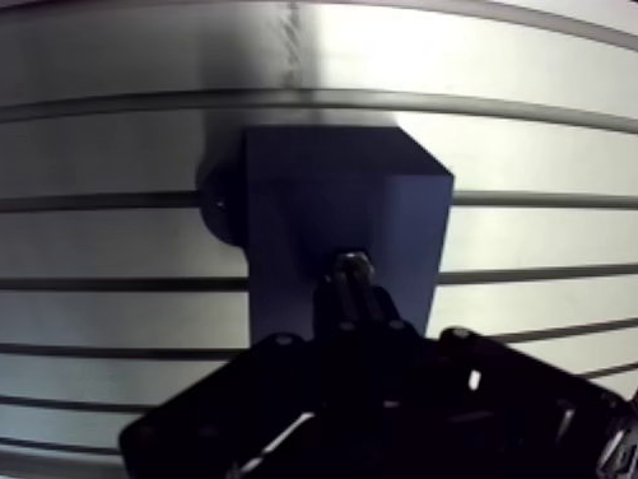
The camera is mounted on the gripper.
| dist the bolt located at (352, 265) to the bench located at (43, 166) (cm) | 15.9 |
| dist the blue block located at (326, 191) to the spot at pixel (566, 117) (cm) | 16.9 |
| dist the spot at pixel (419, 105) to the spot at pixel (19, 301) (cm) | 24.9 |
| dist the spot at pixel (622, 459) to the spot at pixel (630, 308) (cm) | 20.3 |
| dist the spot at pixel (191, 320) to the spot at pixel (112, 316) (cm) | 4.6 |
